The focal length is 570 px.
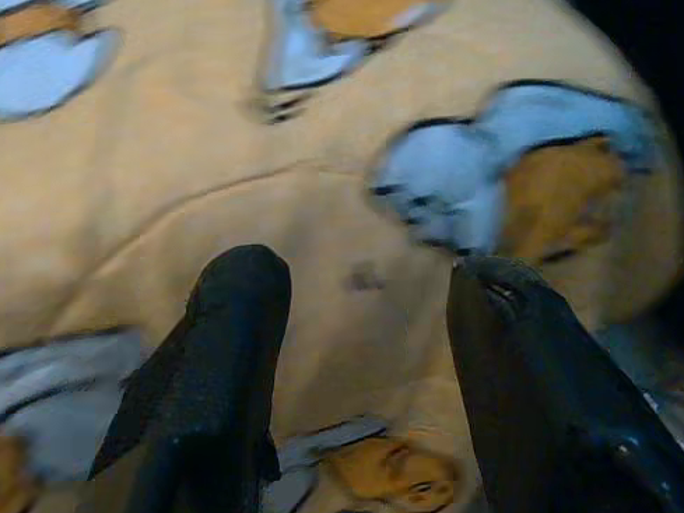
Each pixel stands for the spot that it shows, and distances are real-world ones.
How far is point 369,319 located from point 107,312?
6.73 inches

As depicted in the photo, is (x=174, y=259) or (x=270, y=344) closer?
(x=270, y=344)

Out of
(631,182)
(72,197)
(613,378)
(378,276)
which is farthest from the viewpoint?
(631,182)

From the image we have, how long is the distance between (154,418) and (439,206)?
0.343 meters

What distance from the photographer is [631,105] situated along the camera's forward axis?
0.431 metres

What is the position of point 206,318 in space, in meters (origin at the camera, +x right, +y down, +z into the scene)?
(-0.018, 0.008, 0.075)

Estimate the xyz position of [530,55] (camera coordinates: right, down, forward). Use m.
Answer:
(0.139, -0.148, 0.418)

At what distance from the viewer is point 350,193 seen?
37.5 cm

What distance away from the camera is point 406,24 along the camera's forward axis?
43.6 centimetres

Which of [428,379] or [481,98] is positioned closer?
[481,98]

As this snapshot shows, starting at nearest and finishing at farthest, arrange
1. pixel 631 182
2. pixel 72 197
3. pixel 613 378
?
pixel 613 378 → pixel 72 197 → pixel 631 182

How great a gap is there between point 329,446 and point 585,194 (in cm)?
29.5

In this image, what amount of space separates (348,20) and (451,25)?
0.259 ft

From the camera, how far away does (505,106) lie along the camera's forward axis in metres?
0.400

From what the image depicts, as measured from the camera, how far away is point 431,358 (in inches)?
17.73

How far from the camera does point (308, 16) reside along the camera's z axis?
1.472 ft

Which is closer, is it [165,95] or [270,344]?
[270,344]

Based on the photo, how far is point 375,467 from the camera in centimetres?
57.5

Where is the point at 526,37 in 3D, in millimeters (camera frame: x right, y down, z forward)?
(139, -166, 429)

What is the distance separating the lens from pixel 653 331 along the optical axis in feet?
2.871

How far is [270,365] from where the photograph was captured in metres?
0.078

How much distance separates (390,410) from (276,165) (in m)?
0.233

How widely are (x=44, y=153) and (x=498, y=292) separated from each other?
1.151 feet
